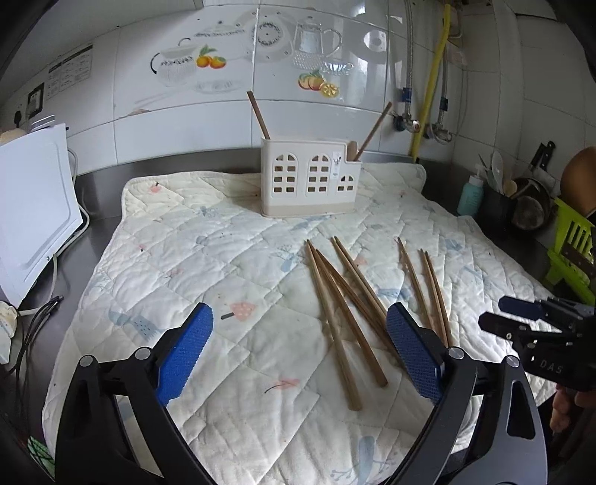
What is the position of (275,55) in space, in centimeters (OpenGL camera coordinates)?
(-5.5, 39.9, -37.3)

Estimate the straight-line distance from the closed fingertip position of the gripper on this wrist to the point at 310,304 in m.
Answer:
0.119

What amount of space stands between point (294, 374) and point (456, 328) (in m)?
0.191

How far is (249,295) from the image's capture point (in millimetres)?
247

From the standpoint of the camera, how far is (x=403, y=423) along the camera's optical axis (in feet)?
0.414

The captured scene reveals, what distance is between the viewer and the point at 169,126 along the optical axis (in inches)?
15.45

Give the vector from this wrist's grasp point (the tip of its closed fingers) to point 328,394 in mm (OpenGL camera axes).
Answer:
(23, -89, -25)

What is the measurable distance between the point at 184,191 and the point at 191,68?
273 mm

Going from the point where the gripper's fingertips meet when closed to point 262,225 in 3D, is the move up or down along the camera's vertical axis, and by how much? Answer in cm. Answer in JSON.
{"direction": "up", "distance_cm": 6.2}

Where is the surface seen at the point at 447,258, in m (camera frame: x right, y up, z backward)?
(0.250, -0.029, -0.333)

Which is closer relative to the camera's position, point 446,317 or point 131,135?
point 446,317

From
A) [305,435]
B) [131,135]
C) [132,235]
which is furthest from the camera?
[131,135]

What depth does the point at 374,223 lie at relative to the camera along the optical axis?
428 mm

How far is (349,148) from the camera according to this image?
44.7 cm

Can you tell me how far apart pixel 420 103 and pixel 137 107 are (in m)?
0.724

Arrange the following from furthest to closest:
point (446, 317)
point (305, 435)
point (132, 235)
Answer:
1. point (132, 235)
2. point (446, 317)
3. point (305, 435)

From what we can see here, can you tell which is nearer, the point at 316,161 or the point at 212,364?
the point at 212,364

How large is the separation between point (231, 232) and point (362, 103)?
0.435 meters

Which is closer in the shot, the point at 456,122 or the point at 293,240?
the point at 293,240

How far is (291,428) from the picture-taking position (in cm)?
12.8

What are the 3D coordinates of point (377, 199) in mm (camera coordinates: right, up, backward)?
(195, 106, -549)

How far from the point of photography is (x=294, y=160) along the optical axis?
1.234 ft

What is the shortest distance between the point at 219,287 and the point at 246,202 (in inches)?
10.48

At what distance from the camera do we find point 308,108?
45.8cm

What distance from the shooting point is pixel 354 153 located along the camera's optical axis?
441mm

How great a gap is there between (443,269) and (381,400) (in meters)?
0.237

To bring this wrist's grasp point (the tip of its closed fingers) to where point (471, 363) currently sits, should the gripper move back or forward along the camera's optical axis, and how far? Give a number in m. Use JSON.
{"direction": "back", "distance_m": 0.076}
